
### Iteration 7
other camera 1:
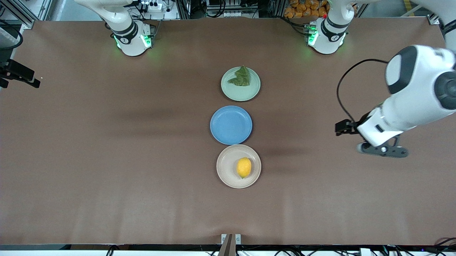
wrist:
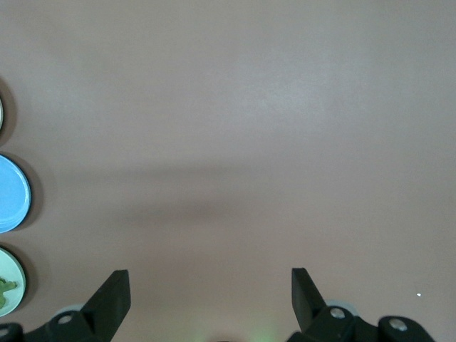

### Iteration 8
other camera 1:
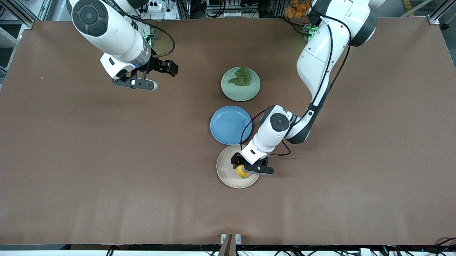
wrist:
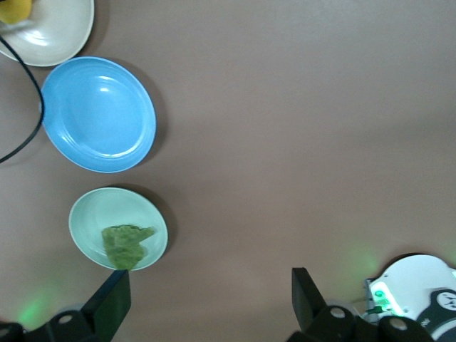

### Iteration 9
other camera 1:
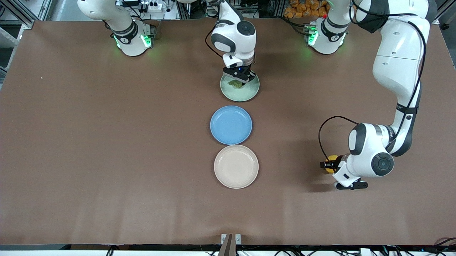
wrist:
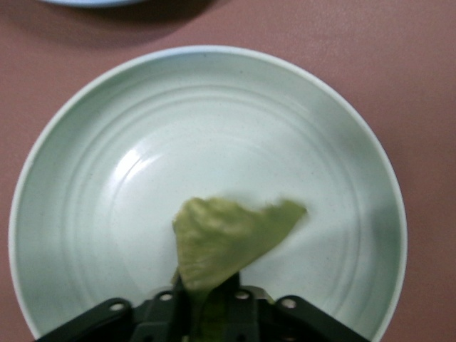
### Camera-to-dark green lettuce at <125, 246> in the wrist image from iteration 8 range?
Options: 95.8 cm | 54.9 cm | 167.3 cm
54.9 cm

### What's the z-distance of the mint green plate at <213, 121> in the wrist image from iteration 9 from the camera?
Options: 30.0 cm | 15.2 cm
15.2 cm

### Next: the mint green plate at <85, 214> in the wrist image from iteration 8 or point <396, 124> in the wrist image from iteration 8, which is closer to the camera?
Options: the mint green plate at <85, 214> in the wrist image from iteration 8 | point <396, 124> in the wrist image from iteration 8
point <396, 124> in the wrist image from iteration 8

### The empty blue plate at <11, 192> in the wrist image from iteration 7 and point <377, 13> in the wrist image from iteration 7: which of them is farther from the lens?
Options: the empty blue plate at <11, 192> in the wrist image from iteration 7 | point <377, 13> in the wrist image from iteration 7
the empty blue plate at <11, 192> in the wrist image from iteration 7

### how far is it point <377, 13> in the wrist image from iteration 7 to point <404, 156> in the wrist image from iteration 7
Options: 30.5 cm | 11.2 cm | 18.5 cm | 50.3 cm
30.5 cm

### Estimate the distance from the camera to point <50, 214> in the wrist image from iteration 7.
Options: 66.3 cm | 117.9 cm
66.3 cm

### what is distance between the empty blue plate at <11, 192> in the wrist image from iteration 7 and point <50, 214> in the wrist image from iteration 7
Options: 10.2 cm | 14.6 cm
10.2 cm

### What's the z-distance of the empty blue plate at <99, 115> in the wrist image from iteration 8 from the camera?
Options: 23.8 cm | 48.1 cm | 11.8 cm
48.1 cm

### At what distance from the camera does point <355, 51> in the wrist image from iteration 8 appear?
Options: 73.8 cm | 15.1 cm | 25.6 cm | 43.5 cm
43.5 cm

